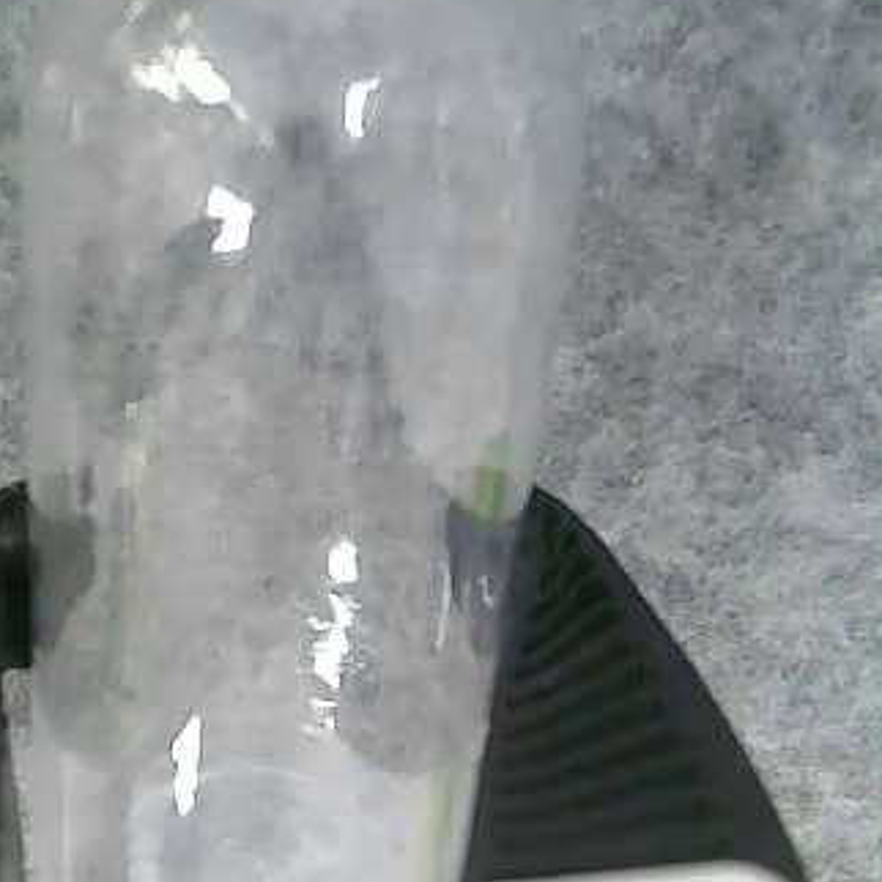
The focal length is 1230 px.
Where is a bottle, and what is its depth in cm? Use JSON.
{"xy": [305, 154], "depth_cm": 11.9}
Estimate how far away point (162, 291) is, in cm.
12.3
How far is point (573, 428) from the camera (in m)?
0.142
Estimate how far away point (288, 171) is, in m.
0.120
